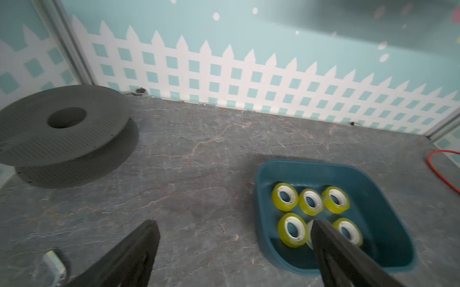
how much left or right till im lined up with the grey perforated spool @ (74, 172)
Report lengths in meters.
0.288 m to the left
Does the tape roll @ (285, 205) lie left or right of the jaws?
right
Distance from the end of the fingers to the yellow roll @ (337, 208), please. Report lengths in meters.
0.325 m
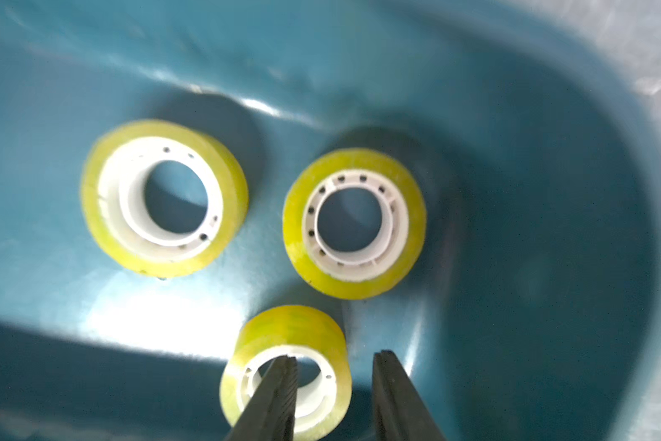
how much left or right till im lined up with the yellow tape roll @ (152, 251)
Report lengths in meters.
0.061 m to the left
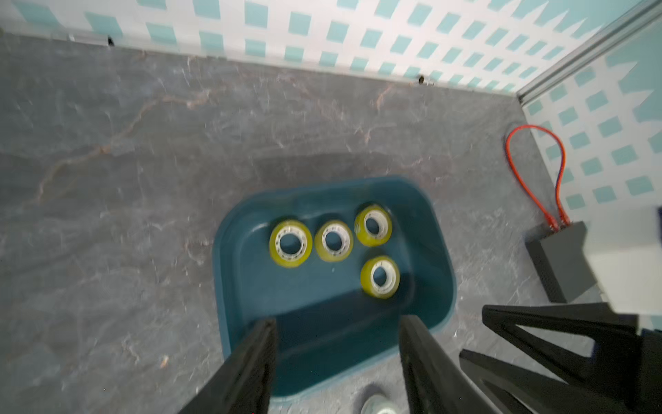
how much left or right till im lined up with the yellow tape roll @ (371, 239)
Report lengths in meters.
0.049 m to the right
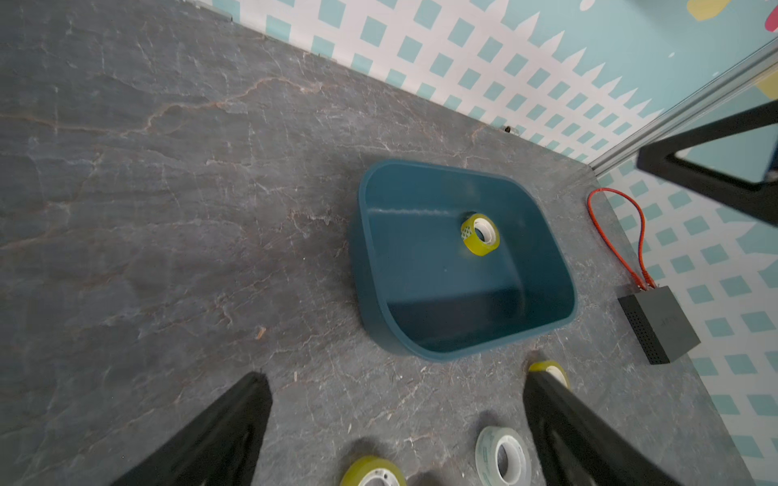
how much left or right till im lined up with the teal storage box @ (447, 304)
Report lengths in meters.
0.059 m to the right
